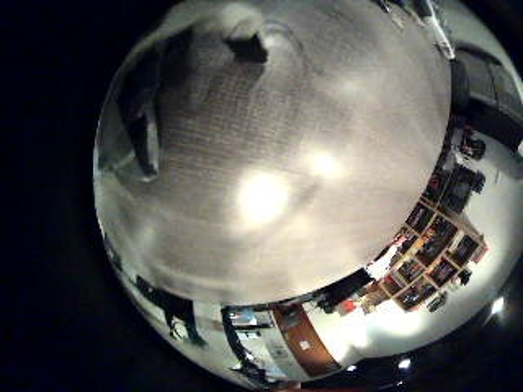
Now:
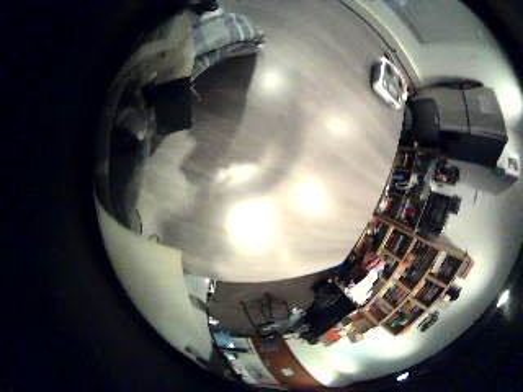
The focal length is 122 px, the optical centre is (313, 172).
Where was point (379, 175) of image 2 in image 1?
[437, 149]
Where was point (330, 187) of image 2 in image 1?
[388, 177]
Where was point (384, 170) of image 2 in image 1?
[441, 142]
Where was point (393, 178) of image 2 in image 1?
hidden
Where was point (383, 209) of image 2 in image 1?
hidden
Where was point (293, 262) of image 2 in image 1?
[318, 280]
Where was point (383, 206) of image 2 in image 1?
hidden
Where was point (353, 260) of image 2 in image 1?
hidden
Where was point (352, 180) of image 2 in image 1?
[415, 160]
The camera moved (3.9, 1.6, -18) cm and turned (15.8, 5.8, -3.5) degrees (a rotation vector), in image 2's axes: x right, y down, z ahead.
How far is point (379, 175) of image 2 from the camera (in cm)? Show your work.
Same point in image 1: (437, 149)
Lens distortion: too large to triangulate
Depth by eye: about 44.4 cm
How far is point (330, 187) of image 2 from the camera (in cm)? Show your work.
Same point in image 1: (388, 177)
Lens distortion: too large to triangulate
Depth by eye: about 33.5 cm
